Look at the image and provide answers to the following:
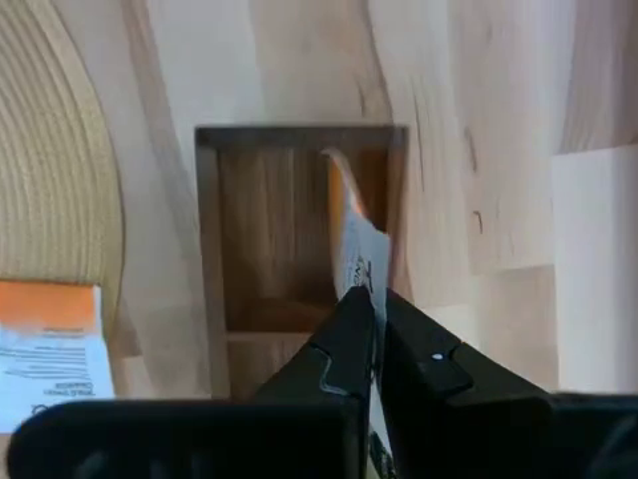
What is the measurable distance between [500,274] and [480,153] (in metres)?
0.06

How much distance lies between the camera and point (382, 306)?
0.302ft

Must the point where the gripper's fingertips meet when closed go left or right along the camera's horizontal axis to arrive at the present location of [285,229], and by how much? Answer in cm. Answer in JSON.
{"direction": "left", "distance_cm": 3.1}

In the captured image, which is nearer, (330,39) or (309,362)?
(309,362)

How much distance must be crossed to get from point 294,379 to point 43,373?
214 millimetres

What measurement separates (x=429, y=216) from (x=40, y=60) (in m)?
0.19

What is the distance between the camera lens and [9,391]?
0.744 feet

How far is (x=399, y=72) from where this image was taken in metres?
0.20

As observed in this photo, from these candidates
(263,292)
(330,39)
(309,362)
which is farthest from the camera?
(263,292)

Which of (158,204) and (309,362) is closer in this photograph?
(309,362)

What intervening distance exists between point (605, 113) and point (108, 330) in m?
0.27

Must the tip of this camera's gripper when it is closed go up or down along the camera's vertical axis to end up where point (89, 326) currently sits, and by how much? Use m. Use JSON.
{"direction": "down", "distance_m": 0.024}

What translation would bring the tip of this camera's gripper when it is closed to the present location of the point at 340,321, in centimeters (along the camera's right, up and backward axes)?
(-1.1, 0.2, 2.4)

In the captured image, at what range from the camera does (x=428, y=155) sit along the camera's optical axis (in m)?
0.20

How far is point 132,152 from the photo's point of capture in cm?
20.6

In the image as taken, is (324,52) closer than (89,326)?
Yes

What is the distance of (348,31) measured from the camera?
193 mm

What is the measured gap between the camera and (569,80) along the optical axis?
7.73 inches

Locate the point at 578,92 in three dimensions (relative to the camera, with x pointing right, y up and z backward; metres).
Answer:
(0.122, 0.069, -0.197)

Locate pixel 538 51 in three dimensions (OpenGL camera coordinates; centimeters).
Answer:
(10.1, 8.6, -19.4)

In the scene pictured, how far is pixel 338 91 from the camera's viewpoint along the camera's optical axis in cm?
19.9

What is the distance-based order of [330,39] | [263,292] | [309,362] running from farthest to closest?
[263,292] > [330,39] > [309,362]

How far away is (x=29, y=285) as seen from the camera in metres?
0.22

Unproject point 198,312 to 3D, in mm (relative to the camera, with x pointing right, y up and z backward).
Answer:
(-61, -37, -224)

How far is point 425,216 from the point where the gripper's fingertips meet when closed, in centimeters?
11.4

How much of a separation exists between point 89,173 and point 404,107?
151 mm

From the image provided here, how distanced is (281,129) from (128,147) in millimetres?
73
